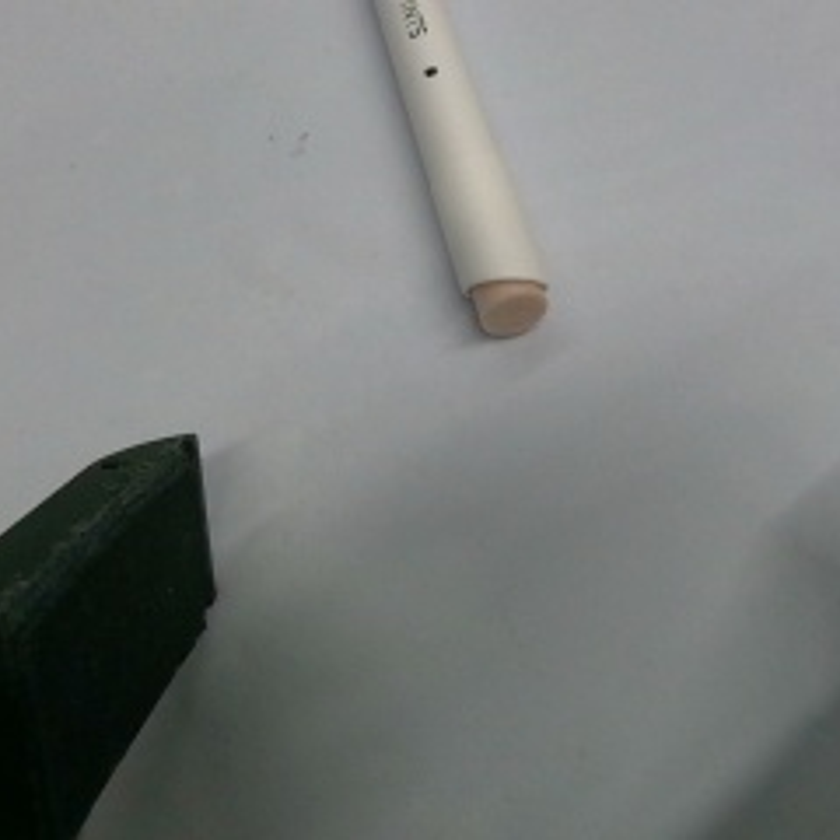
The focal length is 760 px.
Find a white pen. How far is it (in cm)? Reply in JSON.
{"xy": [488, 239], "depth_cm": 11.4}
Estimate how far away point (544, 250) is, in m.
0.127
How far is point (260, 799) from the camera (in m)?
0.090
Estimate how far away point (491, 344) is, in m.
0.119
